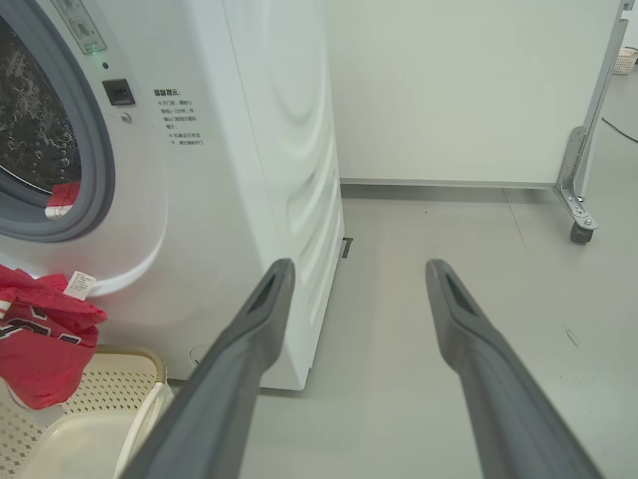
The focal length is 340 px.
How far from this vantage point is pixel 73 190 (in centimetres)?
43.8

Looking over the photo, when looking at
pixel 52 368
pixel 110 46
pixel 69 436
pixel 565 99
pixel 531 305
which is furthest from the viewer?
pixel 565 99

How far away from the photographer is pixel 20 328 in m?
0.322

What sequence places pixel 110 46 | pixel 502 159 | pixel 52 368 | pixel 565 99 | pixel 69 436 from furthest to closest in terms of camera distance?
pixel 502 159 > pixel 565 99 > pixel 69 436 > pixel 52 368 > pixel 110 46

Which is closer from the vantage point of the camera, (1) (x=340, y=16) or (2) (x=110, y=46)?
(2) (x=110, y=46)

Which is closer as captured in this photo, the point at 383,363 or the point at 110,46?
the point at 110,46

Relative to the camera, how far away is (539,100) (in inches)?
30.02

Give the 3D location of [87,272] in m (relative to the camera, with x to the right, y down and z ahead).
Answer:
(-0.307, 0.045, 0.463)

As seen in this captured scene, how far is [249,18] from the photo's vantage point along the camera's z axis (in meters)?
0.334

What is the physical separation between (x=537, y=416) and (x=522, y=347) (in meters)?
0.618

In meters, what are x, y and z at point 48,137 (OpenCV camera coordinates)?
(-0.418, -0.156, 0.550)

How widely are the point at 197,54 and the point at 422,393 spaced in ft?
1.738

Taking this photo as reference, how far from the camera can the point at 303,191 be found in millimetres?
527

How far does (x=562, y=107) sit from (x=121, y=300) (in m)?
0.969

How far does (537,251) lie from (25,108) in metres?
1.019

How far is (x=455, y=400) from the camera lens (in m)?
0.496

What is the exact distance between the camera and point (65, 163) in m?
0.552

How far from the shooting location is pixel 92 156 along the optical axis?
35.1cm

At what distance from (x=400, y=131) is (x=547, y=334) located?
0.590 m

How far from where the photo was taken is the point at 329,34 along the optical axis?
2.633 ft

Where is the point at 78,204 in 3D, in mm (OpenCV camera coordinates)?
(-266, -38, 391)

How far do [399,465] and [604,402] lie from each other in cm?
33.3

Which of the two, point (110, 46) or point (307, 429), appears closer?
point (110, 46)
